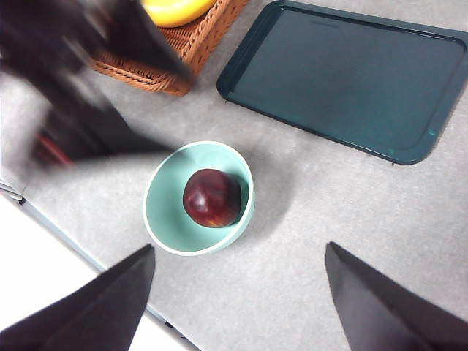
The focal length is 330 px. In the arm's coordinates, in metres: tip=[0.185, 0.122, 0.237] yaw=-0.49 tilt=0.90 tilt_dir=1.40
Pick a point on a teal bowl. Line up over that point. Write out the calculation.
Teal bowl: pixel (172, 229)
Spot straight below the gripper: (325, 306)
Gap right in the image ~ -0.137 m
Gap up in the image ~ 0.072 m
Image right, in the arm's axes = (cos(yaw), sin(yaw)) = (cos(-0.49), sin(-0.49)) = (0.882, -0.471)
Image up, in the arm's axes = (-sin(yaw), cos(yaw)) = (0.471, 0.882)
Move = gap right * image right + gap up * image up = -0.137 * (0.882, -0.471) + 0.072 * (0.471, 0.882) = (-0.087, 0.128) m
Goal = tip + move = (0.185, 0.122) + (-0.087, 0.128) = (0.098, 0.250) m
Length of the move = sqrt((-0.087)**2 + 0.128**2) = 0.155 m
Lined up to begin with (within 0.02 m)? 0.155 >= 0.02, so no
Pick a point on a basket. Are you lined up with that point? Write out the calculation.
Basket: pixel (194, 40)
Spot straight below the gripper: (325, 306)
Gap right in the image ~ -0.111 m
Gap up in the image ~ 0.295 m
Image right, in the arm's axes = (cos(yaw), sin(yaw)) = (cos(-0.49), sin(-0.49)) = (0.882, -0.471)
Image up, in the arm's axes = (-sin(yaw), cos(yaw)) = (0.471, 0.882)
Move = gap right * image right + gap up * image up = -0.111 * (0.882, -0.471) + 0.295 * (0.471, 0.882) = (0.041, 0.312) m
Goal = tip + move = (0.185, 0.122) + (0.041, 0.312) = (0.226, 0.434) m
Length of the move = sqrt(0.041**2 + 0.312**2) = 0.315 m
Lined up (within 0.02 m)? 0.315 >= 0.02, so no
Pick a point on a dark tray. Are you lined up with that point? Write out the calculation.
Dark tray: pixel (369, 83)
Spot straight below the gripper: (325, 306)
Gap right in the image ~ 0.076 m
Gap up in the image ~ 0.227 m
Image right, in the arm's axes = (cos(yaw), sin(yaw)) = (cos(-0.49), sin(-0.49)) = (0.882, -0.471)
Image up, in the arm's axes = (-sin(yaw), cos(yaw)) = (0.471, 0.882)
Move = gap right * image right + gap up * image up = 0.076 * (0.882, -0.471) + 0.227 * (0.471, 0.882) = (0.174, 0.164) m
Goal = tip + move = (0.185, 0.122) + (0.174, 0.164) = (0.359, 0.286) m
Length of the move = sqrt(0.174**2 + 0.164**2) = 0.239 m
Lined up (within 0.02 m)? 0.239 >= 0.02, so no
